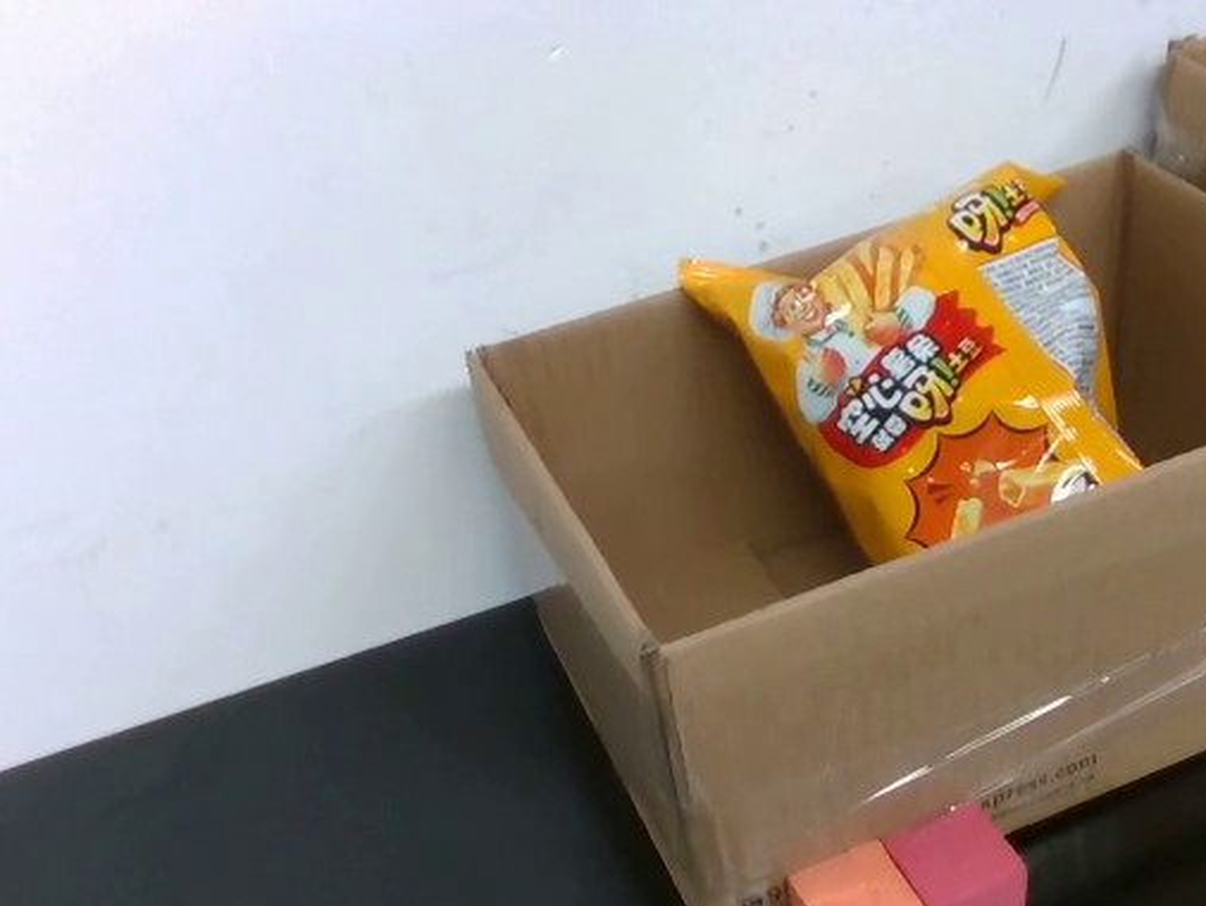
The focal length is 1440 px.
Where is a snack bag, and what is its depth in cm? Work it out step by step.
Pixel: (942, 382)
Endpoints: (783, 411), (1102, 315)
Apparent span = √((1102 − 783)² + (411 − 315)²) = 333 px
True span ≈ 13.5 cm
Distance from the camera = focal length × true span ÷ apparent span = 1440 × 13.5 ÷ 333 = 58.4 cm
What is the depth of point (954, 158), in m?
0.653
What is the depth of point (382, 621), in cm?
67.0
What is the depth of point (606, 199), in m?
0.599
